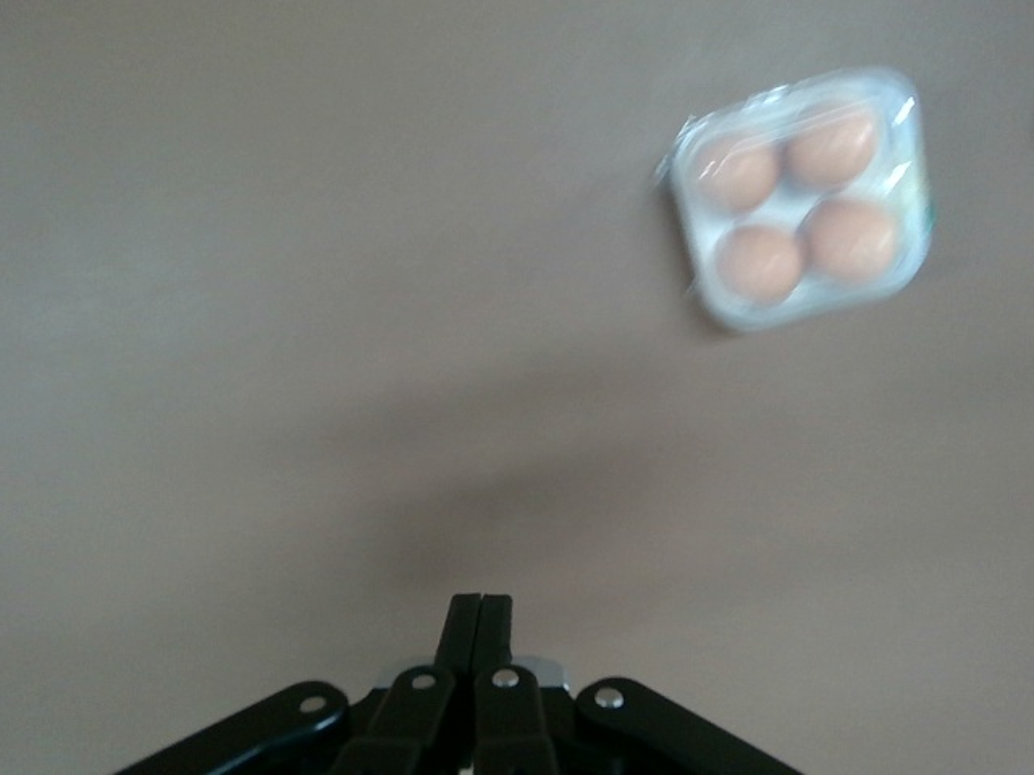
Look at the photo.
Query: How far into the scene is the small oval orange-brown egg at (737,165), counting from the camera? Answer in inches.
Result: about 11.4 inches
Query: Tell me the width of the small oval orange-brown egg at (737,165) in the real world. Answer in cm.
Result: about 3.9 centimetres
